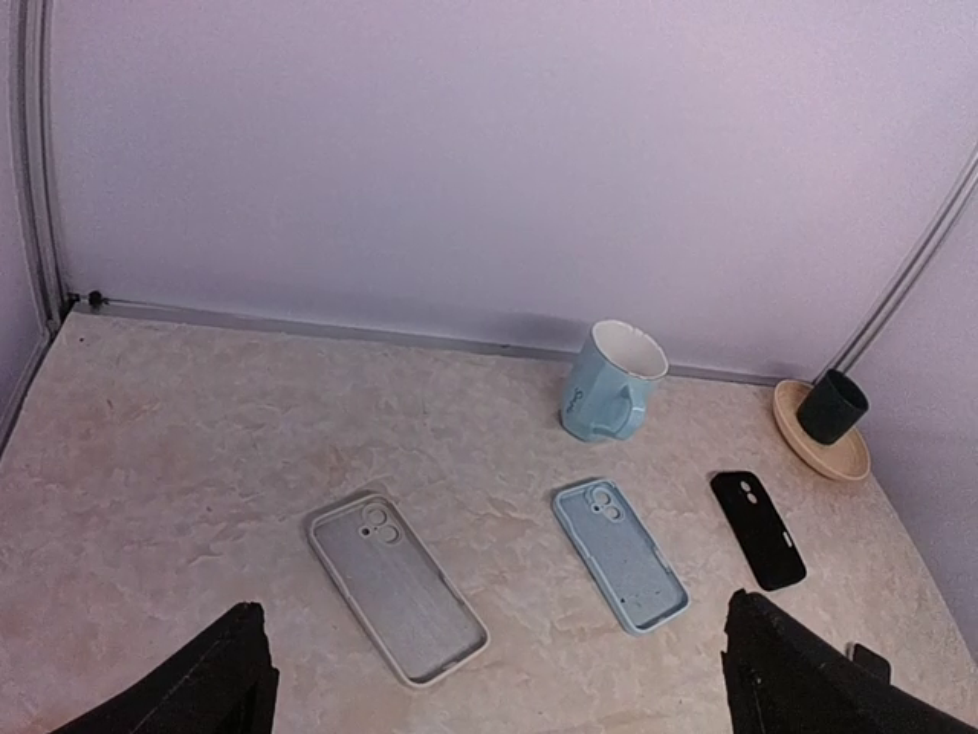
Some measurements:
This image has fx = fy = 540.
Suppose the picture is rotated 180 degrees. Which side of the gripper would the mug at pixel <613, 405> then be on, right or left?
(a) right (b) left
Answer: b
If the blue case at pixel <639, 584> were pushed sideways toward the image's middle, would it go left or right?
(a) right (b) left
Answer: b
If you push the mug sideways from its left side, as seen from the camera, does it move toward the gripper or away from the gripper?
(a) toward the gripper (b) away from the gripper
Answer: b
